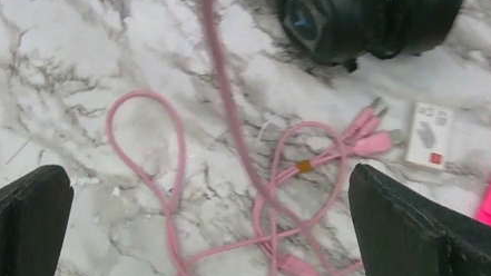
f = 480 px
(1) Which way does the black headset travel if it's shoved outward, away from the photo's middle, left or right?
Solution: right
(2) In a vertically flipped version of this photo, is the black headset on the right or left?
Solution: right
